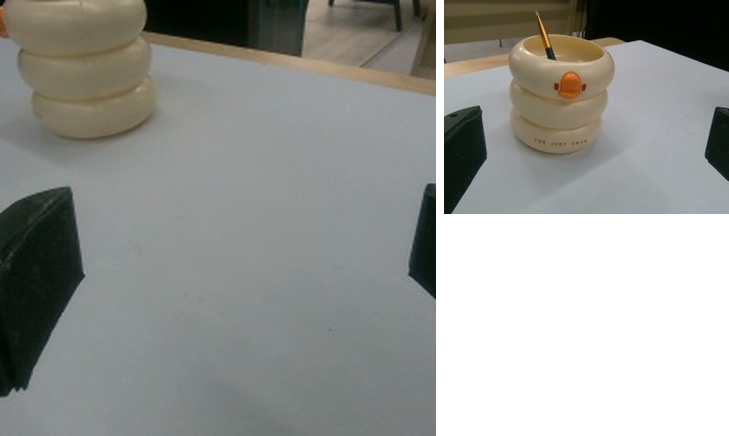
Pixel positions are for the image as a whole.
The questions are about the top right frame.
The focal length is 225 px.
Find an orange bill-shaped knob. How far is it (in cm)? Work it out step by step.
Pixel: (570, 83)
Opposite edges: (568, 97), (573, 71)
Size in pixels = sqrt((573 - 568)^2 + (97 - 71)^2) = 26 px
Actual size: about 2.2 cm
Distance from the camera = focal length * actual size / size in pixels = 225 * 2.2 / 26 = 19.0 cm
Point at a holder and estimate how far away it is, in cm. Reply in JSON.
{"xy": [560, 97], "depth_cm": 19.1}
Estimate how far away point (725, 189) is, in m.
0.225
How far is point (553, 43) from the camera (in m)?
0.250
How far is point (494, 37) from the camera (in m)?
1.578
